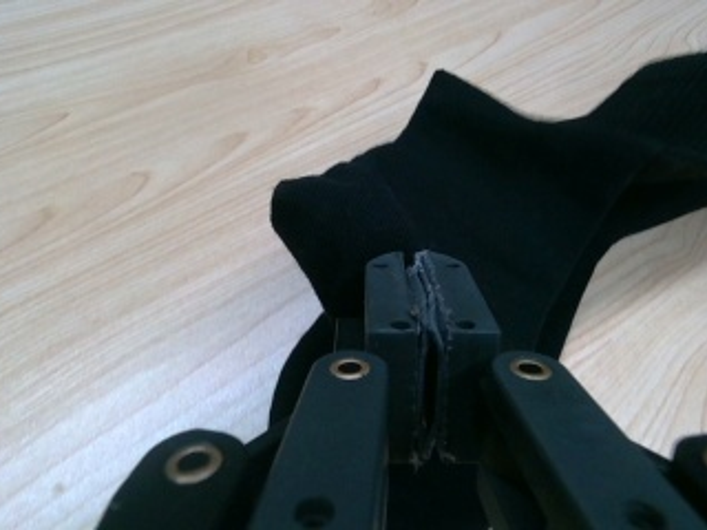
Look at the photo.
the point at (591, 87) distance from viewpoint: 27.3 centimetres
